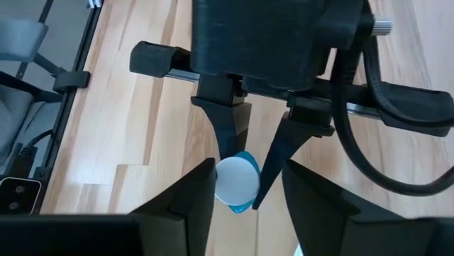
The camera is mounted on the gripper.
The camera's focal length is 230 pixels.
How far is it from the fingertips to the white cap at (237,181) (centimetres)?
approx. 0.9 centimetres

